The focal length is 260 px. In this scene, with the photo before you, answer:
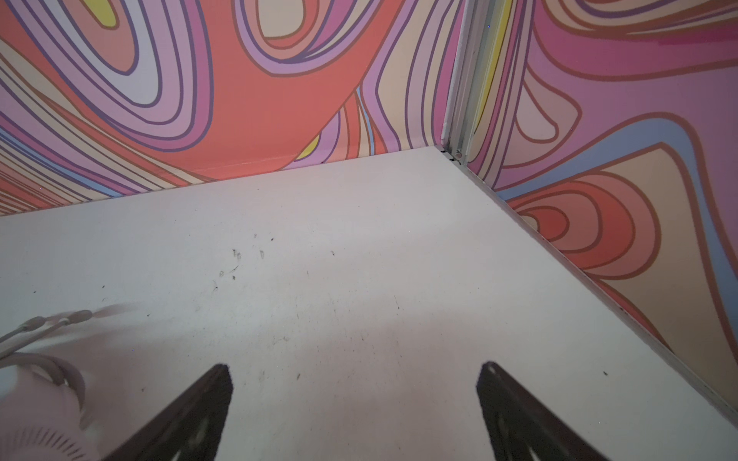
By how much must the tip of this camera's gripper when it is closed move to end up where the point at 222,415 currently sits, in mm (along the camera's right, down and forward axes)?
(-42, 7, -9)

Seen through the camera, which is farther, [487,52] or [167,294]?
[487,52]

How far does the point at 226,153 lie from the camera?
40.0 cm

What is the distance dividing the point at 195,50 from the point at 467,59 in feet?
1.203

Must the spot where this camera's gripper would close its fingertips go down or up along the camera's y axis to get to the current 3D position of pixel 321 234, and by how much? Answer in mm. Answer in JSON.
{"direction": "up", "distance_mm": 45}

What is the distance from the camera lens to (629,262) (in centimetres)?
24.3

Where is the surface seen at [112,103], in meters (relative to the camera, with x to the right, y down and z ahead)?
(-0.313, -0.153, 0.334)

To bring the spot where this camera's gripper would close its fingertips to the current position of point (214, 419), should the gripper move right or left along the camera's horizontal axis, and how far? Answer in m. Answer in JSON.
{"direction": "left", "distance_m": 0.043}

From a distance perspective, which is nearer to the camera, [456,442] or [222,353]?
[456,442]

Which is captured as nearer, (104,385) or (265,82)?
(104,385)

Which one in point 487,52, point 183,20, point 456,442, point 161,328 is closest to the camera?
point 456,442

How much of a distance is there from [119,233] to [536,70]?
52.0 centimetres

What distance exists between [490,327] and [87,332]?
32.7 centimetres

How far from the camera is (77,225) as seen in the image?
12.57 inches

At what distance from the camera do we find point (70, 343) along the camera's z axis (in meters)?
0.207

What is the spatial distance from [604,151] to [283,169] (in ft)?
1.318

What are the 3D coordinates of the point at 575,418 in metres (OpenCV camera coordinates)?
(0.134, 0.107, 0.156)

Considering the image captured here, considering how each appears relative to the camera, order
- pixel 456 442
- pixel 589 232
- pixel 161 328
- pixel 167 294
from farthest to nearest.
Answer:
pixel 589 232, pixel 167 294, pixel 161 328, pixel 456 442

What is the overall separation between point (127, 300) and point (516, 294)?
0.344 m

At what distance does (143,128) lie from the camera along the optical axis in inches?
14.08

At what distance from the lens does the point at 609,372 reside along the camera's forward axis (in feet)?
0.570

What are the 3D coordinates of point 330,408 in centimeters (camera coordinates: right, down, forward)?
(-1.5, 10.8, 16.6)

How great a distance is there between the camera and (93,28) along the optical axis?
0.292 m

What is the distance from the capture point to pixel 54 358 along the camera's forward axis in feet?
0.533

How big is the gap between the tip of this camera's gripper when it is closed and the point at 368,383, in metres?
0.095

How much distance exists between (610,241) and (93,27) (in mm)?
594

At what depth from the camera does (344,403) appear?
6.60 inches
